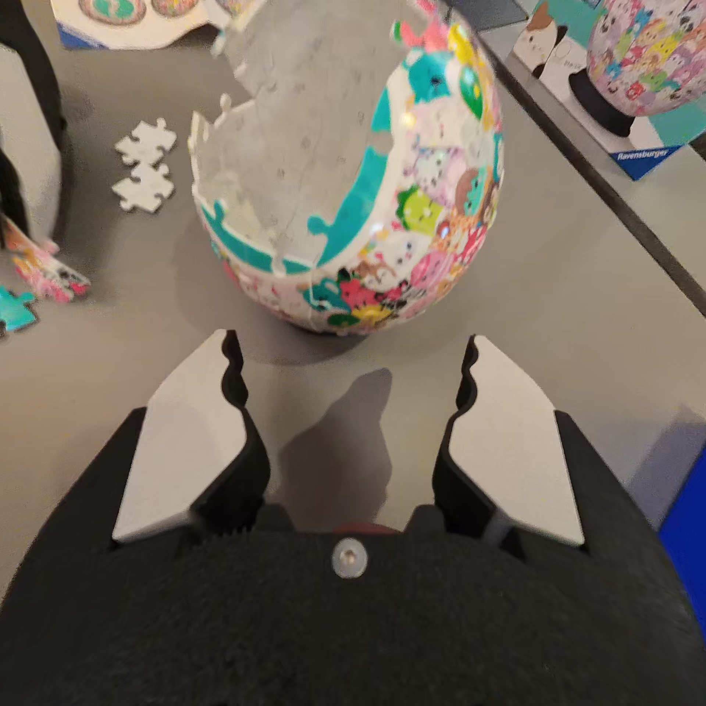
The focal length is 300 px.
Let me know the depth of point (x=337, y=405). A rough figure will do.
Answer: About 7 in.
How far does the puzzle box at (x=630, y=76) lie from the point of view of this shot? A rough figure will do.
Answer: About 10 in.
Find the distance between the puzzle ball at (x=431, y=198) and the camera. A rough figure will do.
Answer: About 3 in.
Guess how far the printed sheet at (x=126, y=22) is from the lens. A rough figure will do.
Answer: About 9 in.
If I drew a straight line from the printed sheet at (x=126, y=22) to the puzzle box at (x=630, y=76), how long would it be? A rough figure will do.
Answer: About 17 in.
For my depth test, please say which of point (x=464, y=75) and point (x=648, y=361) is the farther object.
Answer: Point (x=648, y=361).
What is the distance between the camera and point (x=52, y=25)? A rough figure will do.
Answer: About 8 in.
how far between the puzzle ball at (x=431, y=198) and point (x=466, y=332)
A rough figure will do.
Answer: About 5 in.
